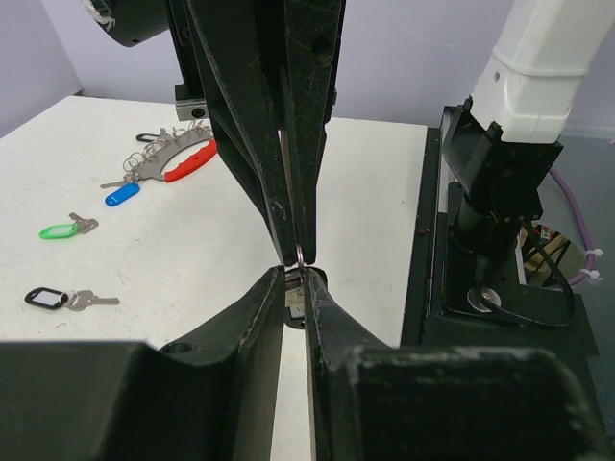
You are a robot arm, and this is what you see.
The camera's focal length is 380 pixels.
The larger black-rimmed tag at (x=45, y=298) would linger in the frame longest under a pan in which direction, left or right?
left

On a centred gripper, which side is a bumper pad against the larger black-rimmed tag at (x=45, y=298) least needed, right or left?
right

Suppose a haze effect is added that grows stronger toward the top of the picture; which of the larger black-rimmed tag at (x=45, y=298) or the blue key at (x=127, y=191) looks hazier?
the blue key

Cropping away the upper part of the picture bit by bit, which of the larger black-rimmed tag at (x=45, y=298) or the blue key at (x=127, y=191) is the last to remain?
the larger black-rimmed tag

